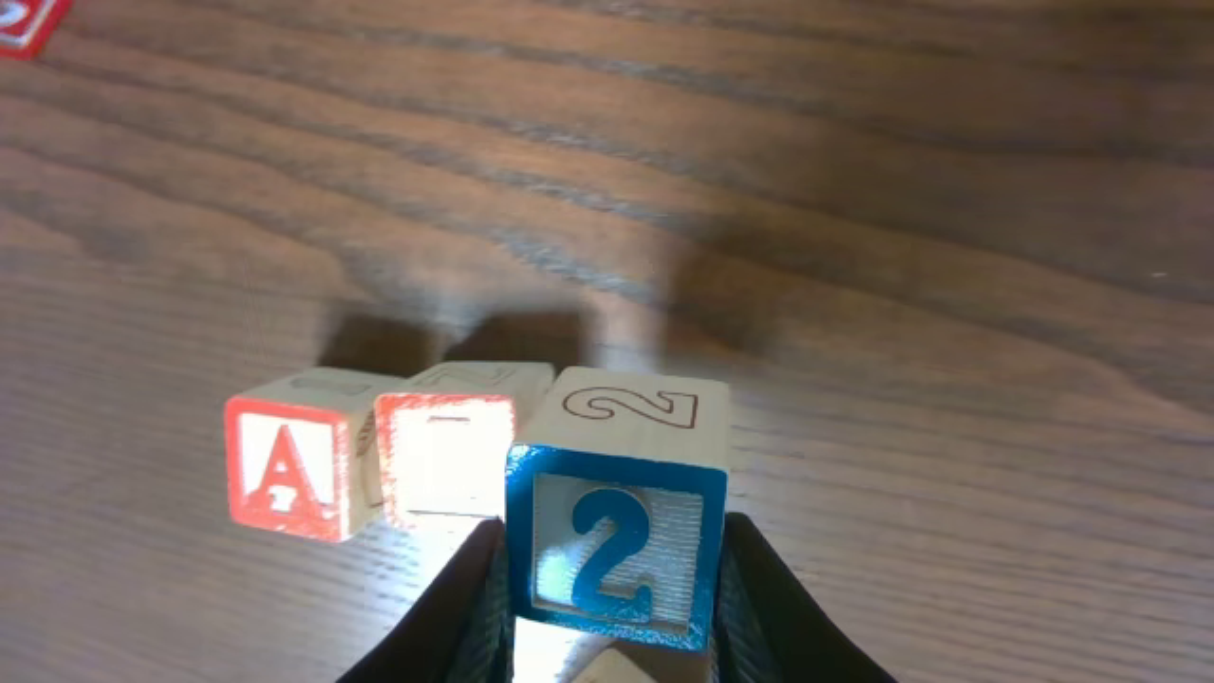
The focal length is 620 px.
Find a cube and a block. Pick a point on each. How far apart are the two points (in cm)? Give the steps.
Cube: at (448, 420), depth ≈ 12.3 cm
Block: at (617, 463), depth ≈ 7.8 cm
Offset across the image ≈ 3.3 cm
Depth offset = 12.3 - 7.8 = 4.5 cm
Straight-line distance = √(offset across the image² + depth offset²) = √(3.3² + 4.5²) = 5.6 cm
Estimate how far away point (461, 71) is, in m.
0.141
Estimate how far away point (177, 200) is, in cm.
16.2
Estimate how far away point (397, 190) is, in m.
0.149
